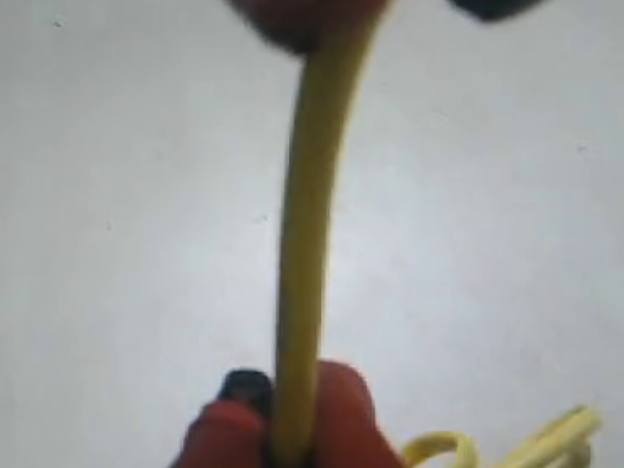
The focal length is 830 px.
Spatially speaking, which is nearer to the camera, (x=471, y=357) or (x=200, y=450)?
(x=200, y=450)

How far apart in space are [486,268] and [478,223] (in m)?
0.029

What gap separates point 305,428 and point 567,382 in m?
0.296

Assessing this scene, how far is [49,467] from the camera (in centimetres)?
38.1

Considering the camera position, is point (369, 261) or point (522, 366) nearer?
point (522, 366)

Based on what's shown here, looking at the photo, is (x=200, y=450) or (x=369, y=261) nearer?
(x=200, y=450)

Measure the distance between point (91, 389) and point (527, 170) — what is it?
9.86 inches

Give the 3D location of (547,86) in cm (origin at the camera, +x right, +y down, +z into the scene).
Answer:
(13.6, -8.5, 48.2)

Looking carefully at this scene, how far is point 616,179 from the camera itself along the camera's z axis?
432 millimetres

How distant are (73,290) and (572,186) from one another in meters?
0.270

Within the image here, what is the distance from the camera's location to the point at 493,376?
1.225ft

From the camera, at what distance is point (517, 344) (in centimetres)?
38.2

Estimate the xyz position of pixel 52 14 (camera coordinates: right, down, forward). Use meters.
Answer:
(-0.197, -0.167, 0.625)

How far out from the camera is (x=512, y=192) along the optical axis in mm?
437

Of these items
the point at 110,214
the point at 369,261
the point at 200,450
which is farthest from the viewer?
the point at 110,214

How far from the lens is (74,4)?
628mm

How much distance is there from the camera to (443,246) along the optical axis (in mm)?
423

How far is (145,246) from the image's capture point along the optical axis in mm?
457

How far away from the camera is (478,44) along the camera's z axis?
0.516 meters

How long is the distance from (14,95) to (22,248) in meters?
0.147

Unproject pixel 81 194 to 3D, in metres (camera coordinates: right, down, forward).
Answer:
(-0.138, -0.024, 0.493)

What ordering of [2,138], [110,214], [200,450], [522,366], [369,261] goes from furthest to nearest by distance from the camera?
[2,138] > [110,214] > [369,261] > [522,366] > [200,450]

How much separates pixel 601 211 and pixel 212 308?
0.661 feet
